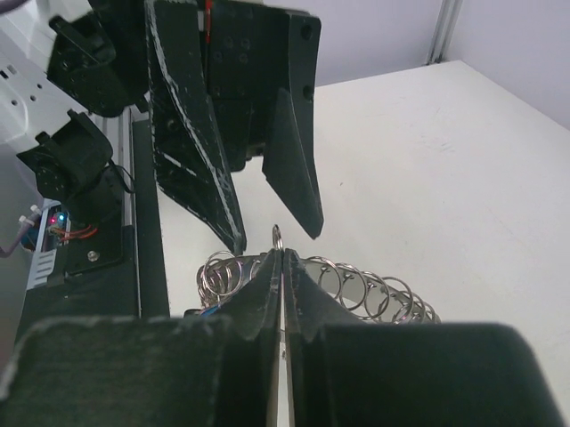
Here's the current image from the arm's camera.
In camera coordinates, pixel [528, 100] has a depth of 66.1 cm.
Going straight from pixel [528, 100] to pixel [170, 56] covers 74.0 cm.
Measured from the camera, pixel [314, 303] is 8.9 cm away.
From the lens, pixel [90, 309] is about 39.8 cm away.
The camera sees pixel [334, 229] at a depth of 46.8 cm.
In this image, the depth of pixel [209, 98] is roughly 16.9 cm.
